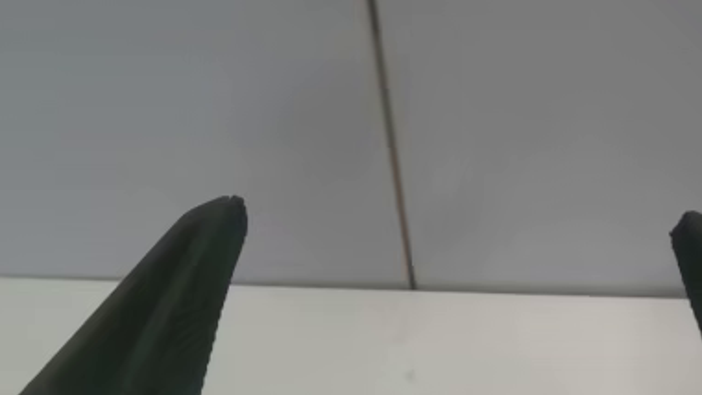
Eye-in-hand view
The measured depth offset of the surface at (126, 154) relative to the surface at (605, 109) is 7.1 cm.
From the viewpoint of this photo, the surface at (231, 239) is 11.6 cm away.
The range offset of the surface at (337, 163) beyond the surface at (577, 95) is 5.1 cm.
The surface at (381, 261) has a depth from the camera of 34.7 cm.
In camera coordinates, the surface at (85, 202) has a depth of 35.5 cm.
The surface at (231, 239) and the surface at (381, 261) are 23.6 cm apart.
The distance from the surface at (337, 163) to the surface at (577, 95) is 11.7 cm.
